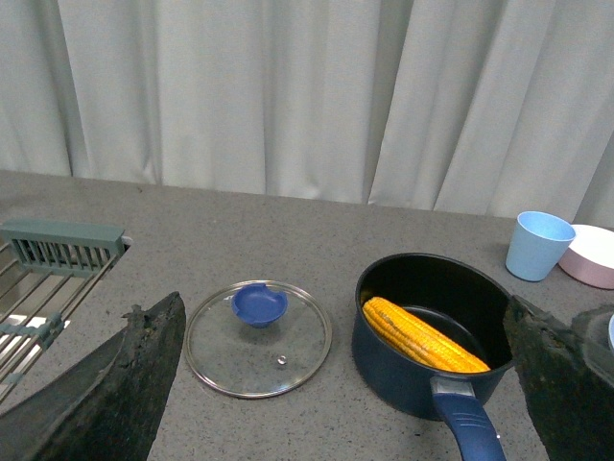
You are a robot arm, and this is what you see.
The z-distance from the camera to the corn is 14.5 inches.
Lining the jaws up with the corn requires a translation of 3.5 inches right and 7.8 inches down.
